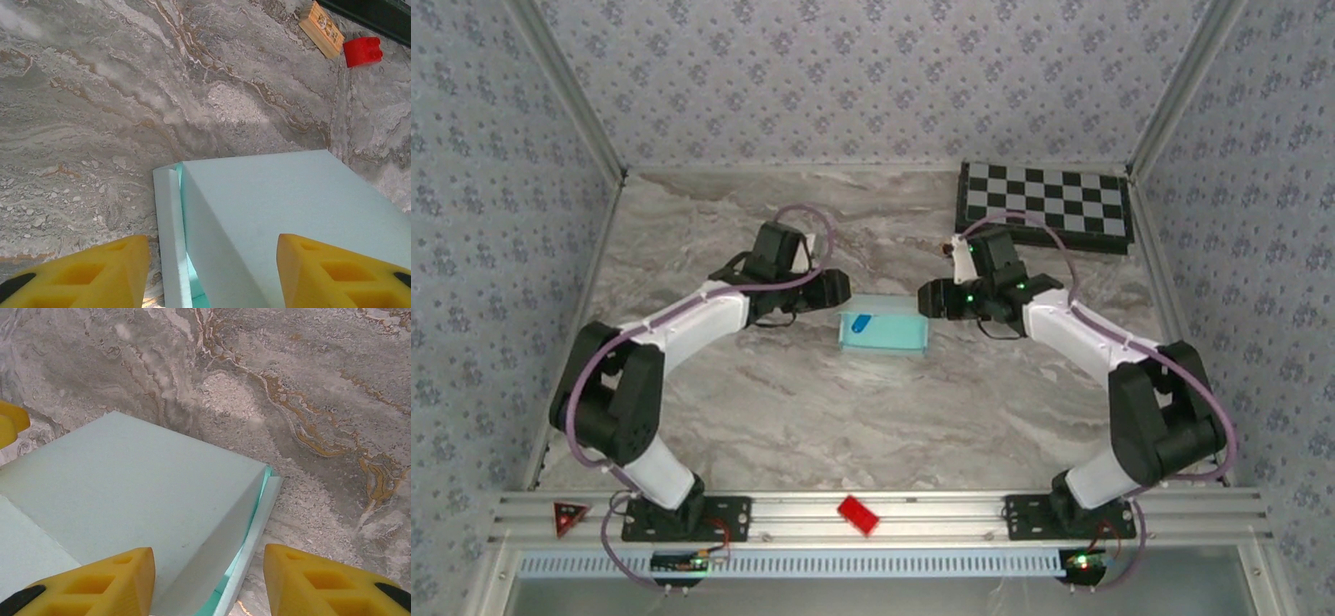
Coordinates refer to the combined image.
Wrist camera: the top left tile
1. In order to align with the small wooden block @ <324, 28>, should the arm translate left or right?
right
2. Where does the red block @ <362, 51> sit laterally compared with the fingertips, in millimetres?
right 189
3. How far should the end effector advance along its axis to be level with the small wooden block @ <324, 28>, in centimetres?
24.4
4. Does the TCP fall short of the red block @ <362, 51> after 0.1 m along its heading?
Yep.
